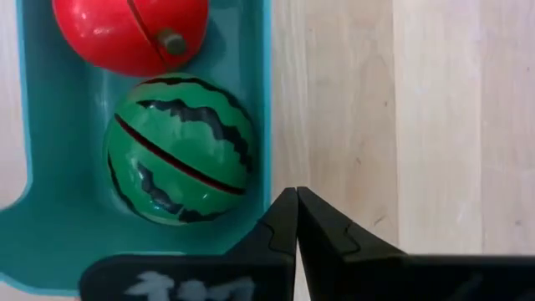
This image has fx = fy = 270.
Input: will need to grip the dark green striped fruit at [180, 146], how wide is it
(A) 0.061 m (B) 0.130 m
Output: A
